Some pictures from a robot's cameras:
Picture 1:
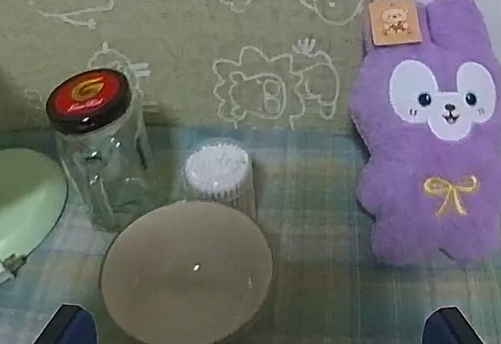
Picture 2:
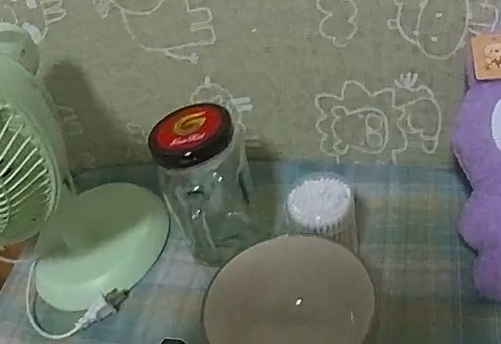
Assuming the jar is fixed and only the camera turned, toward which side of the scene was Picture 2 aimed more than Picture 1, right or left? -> left
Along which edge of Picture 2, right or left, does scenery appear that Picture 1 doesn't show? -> left
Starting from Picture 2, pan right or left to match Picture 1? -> right
